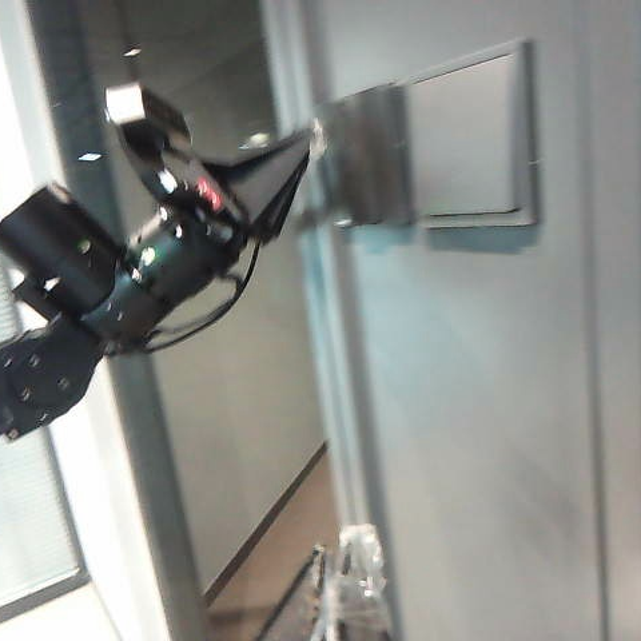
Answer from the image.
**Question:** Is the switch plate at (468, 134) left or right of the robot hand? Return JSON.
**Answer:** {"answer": "right"}

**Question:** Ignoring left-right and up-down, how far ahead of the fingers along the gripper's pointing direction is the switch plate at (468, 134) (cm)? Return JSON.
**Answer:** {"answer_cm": 25.1}

